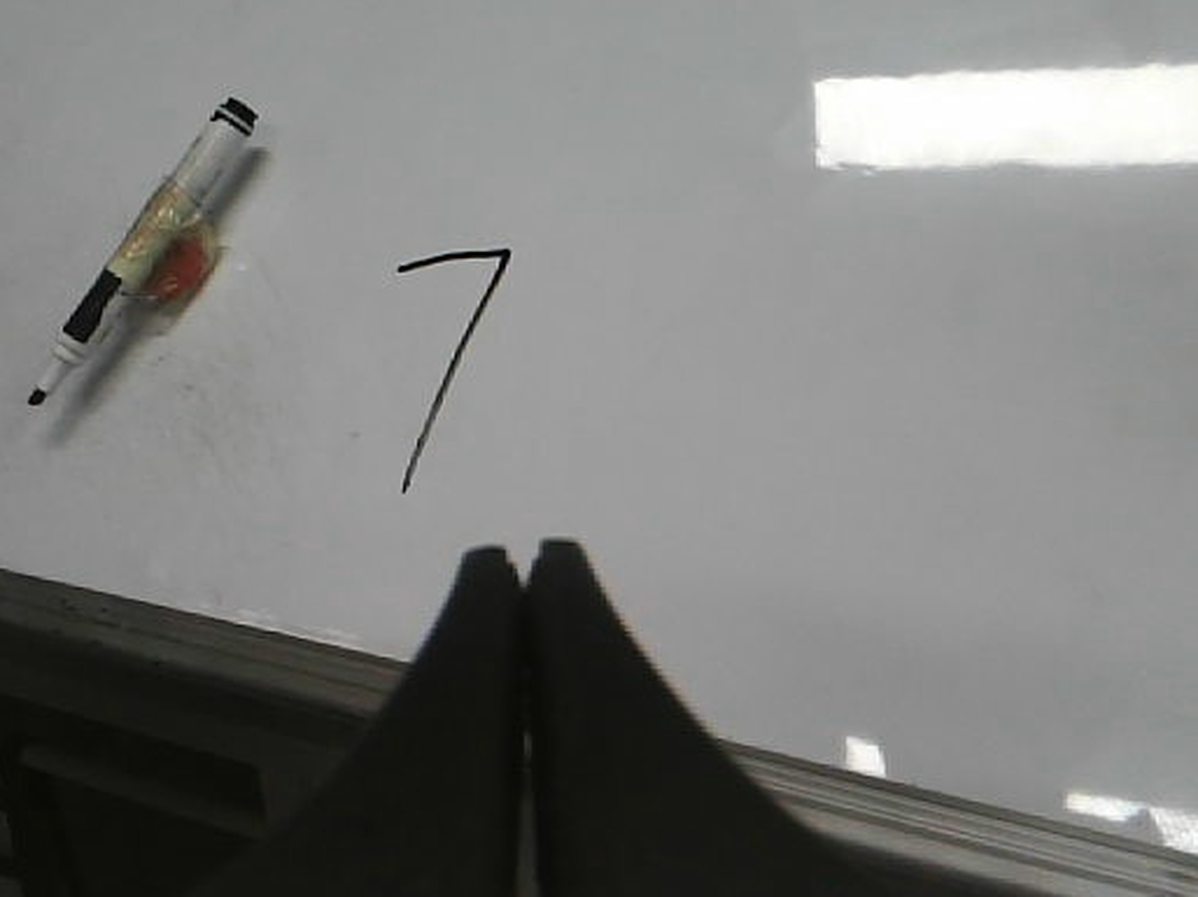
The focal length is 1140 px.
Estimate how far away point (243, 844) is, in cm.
48.4
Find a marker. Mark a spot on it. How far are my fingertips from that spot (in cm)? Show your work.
Where the fingertips would meet: pixel (528, 630), depth ≈ 11.7 cm
Marker: pixel (173, 206), depth ≈ 43.0 cm
Ahead = object depth − fingertip depth = 43.0 − 11.7 = 31.3 cm
Right of the fingertips ≈ -13.2 cm
Down from the fingertips ≈ -7.5 cm
Straight-line distance = √(ahead² + right² + down²) = √(31.3² + (-13.2)² + (-7.5)²) = 34.8 cm
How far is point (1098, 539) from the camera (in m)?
0.300
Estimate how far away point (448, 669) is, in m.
0.087
